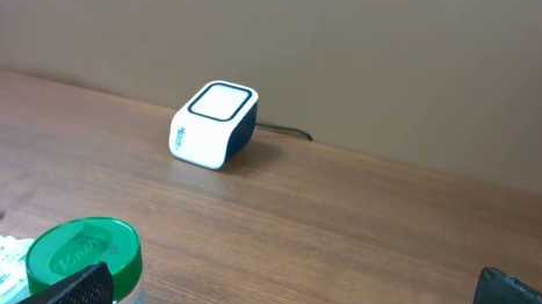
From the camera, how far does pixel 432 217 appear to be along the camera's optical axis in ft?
1.566

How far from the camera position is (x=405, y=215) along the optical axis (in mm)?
476

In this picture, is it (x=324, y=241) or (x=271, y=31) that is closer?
(x=324, y=241)

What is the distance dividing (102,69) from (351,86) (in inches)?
18.53

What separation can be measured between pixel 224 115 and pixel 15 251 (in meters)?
0.289

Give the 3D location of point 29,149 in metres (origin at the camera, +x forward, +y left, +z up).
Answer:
(0.522, 0.323, 0.004)

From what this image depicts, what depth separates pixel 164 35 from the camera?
661 mm

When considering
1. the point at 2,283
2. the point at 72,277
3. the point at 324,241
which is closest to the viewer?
the point at 72,277

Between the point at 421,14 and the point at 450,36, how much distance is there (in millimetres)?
52

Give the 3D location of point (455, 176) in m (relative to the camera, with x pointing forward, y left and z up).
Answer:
(0.588, -0.297, -0.040)

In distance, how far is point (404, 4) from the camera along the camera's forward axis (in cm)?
52.1

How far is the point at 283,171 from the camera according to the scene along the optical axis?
0.547 meters

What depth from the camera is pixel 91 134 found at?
1.906 feet

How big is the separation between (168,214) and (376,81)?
0.364 m

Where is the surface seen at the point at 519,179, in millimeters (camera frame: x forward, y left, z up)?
(571, -394, -43)

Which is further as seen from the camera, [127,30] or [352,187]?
[127,30]

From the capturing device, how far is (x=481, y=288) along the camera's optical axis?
9.0 cm

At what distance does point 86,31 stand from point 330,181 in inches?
20.78

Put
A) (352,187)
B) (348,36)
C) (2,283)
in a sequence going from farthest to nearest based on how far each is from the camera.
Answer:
1. (348,36)
2. (352,187)
3. (2,283)

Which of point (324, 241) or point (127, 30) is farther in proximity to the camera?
point (127, 30)

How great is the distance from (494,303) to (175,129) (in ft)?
1.604

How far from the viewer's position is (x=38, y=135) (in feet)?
1.846

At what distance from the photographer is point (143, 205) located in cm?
43.7
